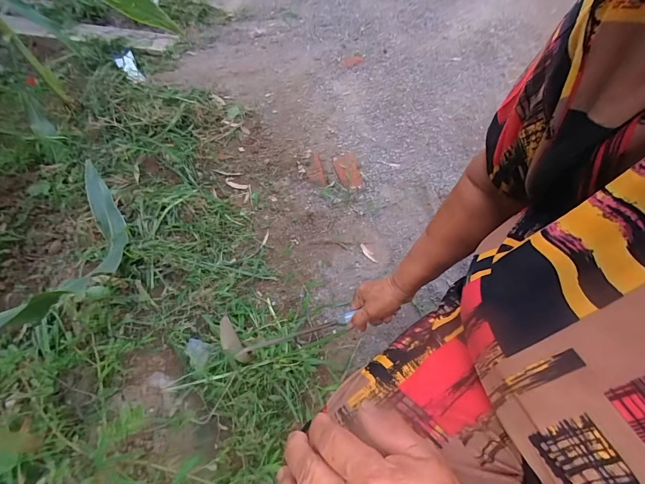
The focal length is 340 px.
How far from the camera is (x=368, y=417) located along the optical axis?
243mm

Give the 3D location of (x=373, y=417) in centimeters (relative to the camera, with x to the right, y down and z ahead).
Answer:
(3.7, 12.6, 24.3)

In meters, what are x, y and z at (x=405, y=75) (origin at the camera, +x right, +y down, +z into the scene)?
(0.258, -0.513, 1.044)

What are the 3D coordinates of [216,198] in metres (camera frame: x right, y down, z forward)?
(-0.273, -0.113, 0.870)

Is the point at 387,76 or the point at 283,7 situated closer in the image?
the point at 387,76

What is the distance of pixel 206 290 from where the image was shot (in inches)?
27.09

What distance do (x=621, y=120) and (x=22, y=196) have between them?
1.194m

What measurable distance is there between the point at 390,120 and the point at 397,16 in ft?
1.843

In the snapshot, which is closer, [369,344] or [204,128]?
[369,344]

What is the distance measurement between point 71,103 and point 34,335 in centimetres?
76.1

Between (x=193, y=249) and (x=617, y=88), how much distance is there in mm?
718

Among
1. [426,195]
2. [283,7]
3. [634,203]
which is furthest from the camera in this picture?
[283,7]

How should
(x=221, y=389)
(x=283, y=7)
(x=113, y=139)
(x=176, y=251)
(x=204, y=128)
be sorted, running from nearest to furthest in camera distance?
(x=221, y=389)
(x=176, y=251)
(x=113, y=139)
(x=204, y=128)
(x=283, y=7)

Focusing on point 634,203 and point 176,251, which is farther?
point 176,251

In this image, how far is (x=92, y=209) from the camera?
0.770 metres

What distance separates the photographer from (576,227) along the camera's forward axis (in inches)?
7.57

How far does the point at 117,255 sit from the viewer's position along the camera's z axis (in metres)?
0.692

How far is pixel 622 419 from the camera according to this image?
0.178 meters

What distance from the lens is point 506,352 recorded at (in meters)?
0.226

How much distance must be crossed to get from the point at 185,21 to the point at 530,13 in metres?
1.381

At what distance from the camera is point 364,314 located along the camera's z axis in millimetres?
518

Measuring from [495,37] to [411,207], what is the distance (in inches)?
28.10

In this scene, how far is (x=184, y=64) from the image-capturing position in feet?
4.168
